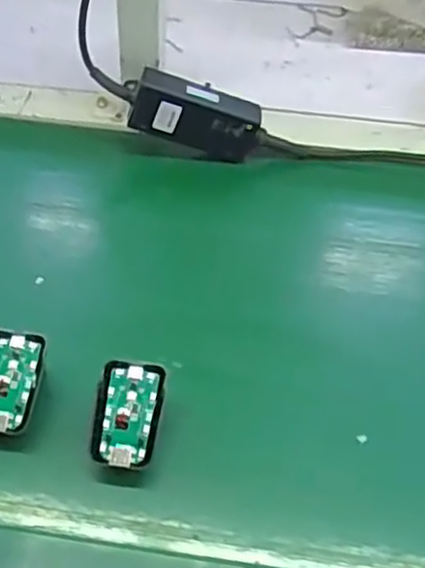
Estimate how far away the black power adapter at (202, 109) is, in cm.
63.3
